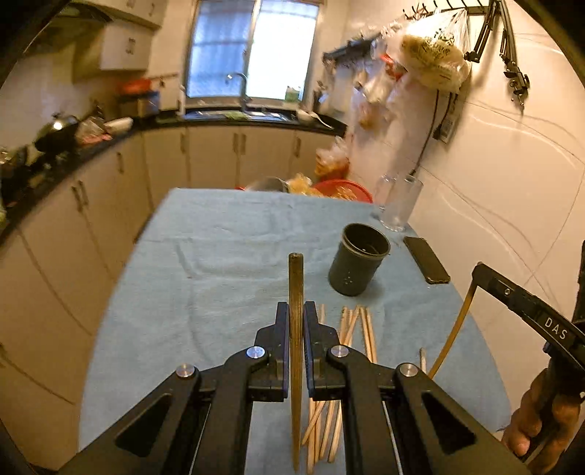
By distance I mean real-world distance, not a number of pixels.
pixel <129, 103>–pixel <328, 90> distance: 147.7 cm
closer to camera (pixel <256, 375> vs pixel <129, 103>): pixel <256, 375>
depth of pixel <216, 297>: 32.9 cm
estimated depth of pixel <434, 247>: 64.6 cm
depth reading for pixel <164, 91>: 134.3 cm
Euclidean distance pixel <256, 375> to pixel <164, 91>: 220.7 cm
pixel <328, 90> distance from viewpoint: 143.7 cm
pixel <351, 360> camera distance: 7.2 cm
